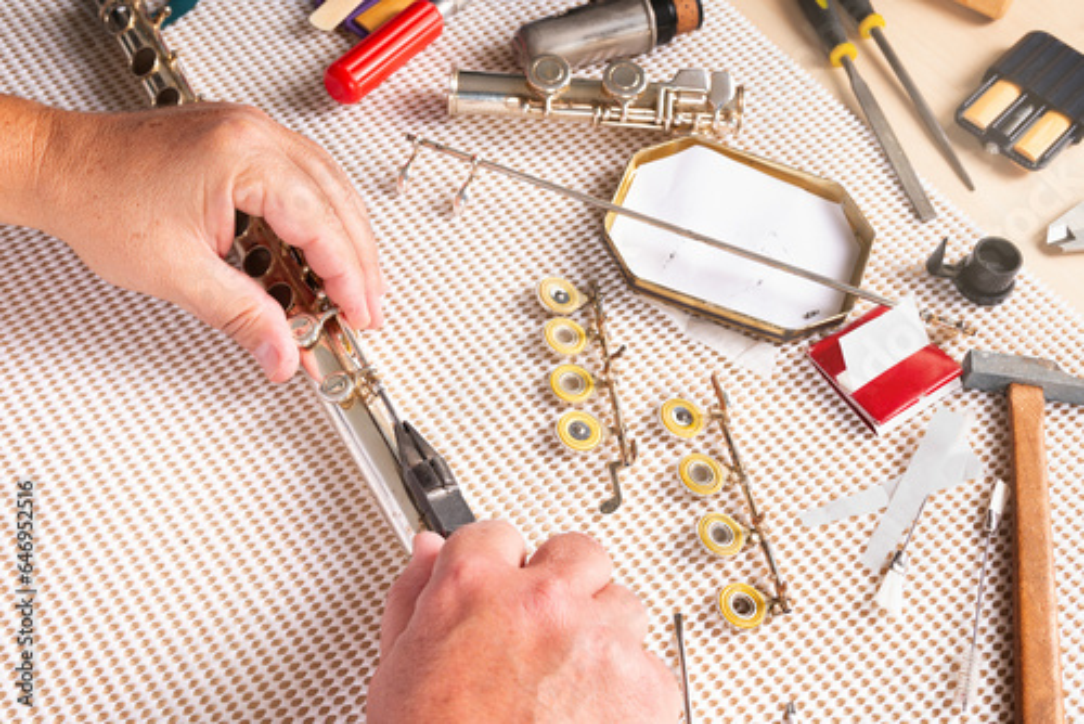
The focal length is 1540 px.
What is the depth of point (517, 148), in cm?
71.6
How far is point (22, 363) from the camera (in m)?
0.640
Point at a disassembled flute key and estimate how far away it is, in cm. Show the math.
Pixel: (727, 525)
Edge pixels: (690, 402), (762, 623)
Size in the image = √((762 − 690)² + (623 − 402)²) = 232 px
Physical size ≈ 9.4 cm
Distance = focal length × physical size ÷ size in the image = 1540 × 9.4 ÷ 232 = 62.4 cm
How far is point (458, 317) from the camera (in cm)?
66.5
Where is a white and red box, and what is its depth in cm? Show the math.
Pixel: (885, 367)
Edge pixels: (809, 347), (959, 386)
Size in the image = √((959 − 809)² + (386 − 347)²) = 155 px
Physical size ≈ 6.6 cm
Distance = focal length × physical size ÷ size in the image = 1540 × 6.6 ÷ 155 = 65.6 cm
